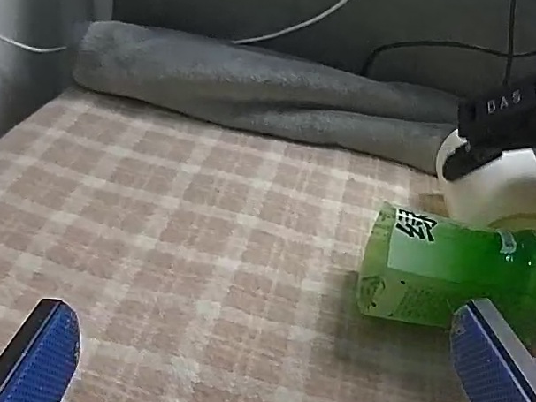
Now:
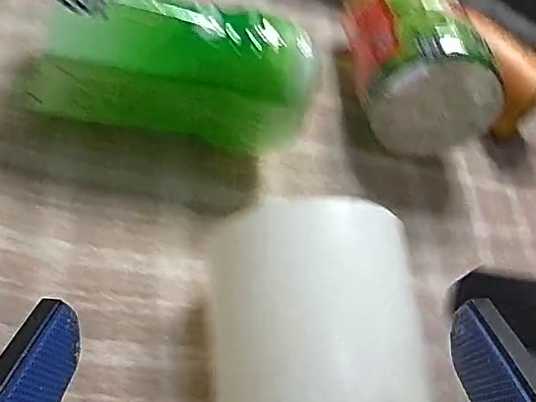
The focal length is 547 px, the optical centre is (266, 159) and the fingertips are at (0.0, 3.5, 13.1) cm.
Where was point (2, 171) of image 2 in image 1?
[343, 362]
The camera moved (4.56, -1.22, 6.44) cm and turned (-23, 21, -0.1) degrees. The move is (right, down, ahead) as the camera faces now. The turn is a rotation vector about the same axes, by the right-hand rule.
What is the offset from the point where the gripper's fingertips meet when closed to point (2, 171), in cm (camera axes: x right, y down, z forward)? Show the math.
In image 1: (343, 362)
Lens distortion: too large to triangulate
Depth by eye ≈ 20.1 cm
Right of the camera ≈ -10.6 cm
Down from the camera ≈ 0.5 cm
From the fingertips = (right, down, depth) − fingertips = (-10.6, 0.5, 20.1) − (0.0, 3.5, 13.1) = (-10.6, -3.0, 7.0) cm
Between the fingers? no
